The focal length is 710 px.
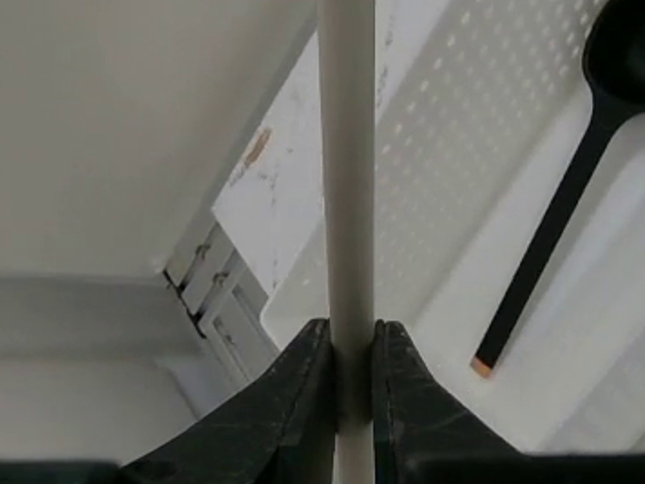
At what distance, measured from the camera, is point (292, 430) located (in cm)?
8.7

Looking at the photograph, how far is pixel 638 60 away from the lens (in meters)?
0.26

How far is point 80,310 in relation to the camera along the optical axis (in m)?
0.53

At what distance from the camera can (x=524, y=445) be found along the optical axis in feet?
0.99

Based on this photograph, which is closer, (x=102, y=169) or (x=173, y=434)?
(x=102, y=169)

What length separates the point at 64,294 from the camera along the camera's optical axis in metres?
0.51

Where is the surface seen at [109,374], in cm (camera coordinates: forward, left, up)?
(56.4, 16.5, -10.3)

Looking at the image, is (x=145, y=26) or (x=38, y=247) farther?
(x=38, y=247)

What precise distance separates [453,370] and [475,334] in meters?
0.02

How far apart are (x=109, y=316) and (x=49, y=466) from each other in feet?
1.77

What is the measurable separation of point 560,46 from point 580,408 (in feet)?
0.51

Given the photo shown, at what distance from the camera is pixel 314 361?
11.5 centimetres

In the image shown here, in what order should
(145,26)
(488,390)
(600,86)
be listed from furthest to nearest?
(145,26) > (488,390) > (600,86)

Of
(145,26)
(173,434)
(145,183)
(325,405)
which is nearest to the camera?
(325,405)

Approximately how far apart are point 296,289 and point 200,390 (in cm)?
33.8

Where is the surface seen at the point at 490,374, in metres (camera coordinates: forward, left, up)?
(0.314, -0.076, -0.060)

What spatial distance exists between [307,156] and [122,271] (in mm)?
183

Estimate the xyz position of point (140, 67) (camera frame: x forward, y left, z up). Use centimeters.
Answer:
(42.2, 10.5, 10.1)

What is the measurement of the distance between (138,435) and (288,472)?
0.48 m

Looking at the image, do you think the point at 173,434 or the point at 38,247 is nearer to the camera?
the point at 38,247

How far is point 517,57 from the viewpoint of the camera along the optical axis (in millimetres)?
267

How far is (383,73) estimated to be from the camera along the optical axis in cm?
38.7

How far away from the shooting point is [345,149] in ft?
0.34
